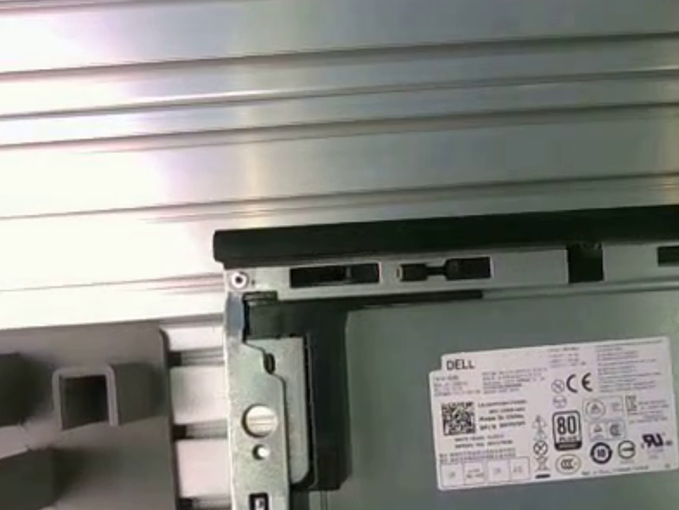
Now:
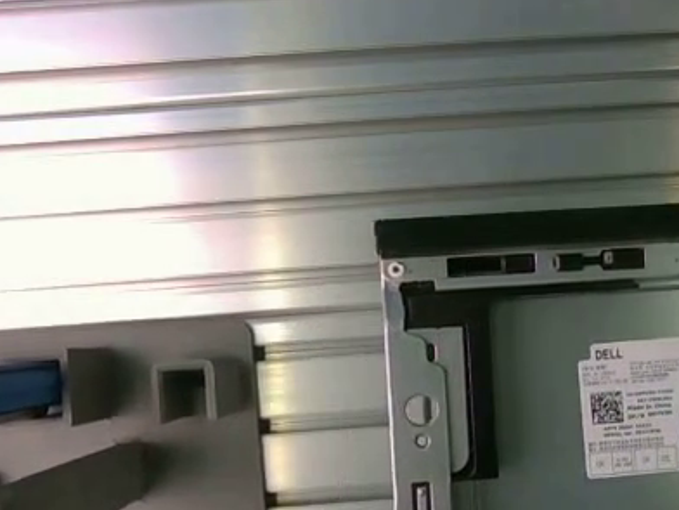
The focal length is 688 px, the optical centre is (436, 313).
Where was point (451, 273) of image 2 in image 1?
[294, 283]
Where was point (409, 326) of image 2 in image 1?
[248, 337]
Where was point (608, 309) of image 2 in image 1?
[460, 319]
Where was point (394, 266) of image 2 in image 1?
[236, 276]
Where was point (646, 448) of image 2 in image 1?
[498, 459]
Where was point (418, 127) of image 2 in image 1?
[332, 132]
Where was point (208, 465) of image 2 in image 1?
[120, 471]
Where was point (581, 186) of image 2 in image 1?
[496, 191]
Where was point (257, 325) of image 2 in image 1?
[173, 330]
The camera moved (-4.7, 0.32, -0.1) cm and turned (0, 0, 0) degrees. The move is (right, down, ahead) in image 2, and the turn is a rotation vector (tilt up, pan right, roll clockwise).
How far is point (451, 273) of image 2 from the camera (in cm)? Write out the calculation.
In image 1: (294, 283)
Lens distortion: small
Corrected for the turn = (294, 283) rotated by (0, 0, 0) degrees = (294, 283)
Shift in x = 294 - 451 = -157 px
Pixels from centre = 294 - 436 = -142 px
Depth = (focal length * move right - pixels from centre * move ahead) / shift = (688 * (-4.7) - (-142) * (-0.1)) / (-157) = (-3233.6 - 14.2) / (-157) = -3247.8 / (-157) = 20.7 cm
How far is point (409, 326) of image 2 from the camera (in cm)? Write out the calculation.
In image 1: (248, 337)
Lens distortion: small
Corrected for the turn = (248, 337) rotated by (0, 0, 0) degrees = (248, 337)
Shift in x = 248 - 409 = -161 px
Pixels from centre = 248 - 436 = -188 px
Depth = (focal length * move right - pixels from centre * move ahead) / shift = (688 * (-4.7) - (-188) * (-0.1)) / (-161) = (-3233.6 - 18.8) / (-161) = -3252.4 / (-161) = 20.2 cm
